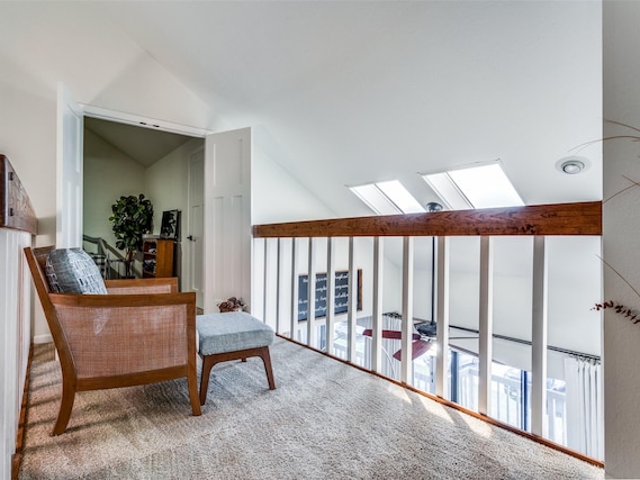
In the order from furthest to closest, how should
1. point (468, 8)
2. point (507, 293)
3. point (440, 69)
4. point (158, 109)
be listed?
point (507, 293)
point (158, 109)
point (440, 69)
point (468, 8)

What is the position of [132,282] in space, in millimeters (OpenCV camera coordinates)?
(-1164, 265, 2075)

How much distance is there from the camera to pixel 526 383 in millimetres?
4196

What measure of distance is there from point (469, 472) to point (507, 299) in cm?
352

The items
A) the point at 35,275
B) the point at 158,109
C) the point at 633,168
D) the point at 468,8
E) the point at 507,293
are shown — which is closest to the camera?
the point at 633,168

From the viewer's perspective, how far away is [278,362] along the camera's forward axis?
2158 millimetres

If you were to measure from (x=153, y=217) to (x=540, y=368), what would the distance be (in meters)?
5.72

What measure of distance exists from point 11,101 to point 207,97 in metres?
1.49

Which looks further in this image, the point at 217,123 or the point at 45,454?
the point at 217,123

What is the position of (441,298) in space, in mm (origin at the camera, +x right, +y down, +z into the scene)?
(589, 285, 1680)

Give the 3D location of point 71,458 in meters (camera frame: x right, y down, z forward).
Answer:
(-0.88, 0.77, 1.18)

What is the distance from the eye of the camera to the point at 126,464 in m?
1.15

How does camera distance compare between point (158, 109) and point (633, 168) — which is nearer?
point (633, 168)

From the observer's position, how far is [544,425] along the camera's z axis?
4.48 feet

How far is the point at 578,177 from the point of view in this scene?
2545 mm

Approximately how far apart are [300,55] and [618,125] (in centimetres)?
206

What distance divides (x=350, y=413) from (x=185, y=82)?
10.4ft

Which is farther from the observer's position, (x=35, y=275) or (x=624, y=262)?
(x=35, y=275)

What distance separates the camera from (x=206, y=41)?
267 centimetres

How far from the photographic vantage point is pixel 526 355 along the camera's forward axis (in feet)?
13.5

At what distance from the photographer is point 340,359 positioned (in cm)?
222

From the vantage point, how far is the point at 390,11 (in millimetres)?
1982

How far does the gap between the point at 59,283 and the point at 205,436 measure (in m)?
0.88
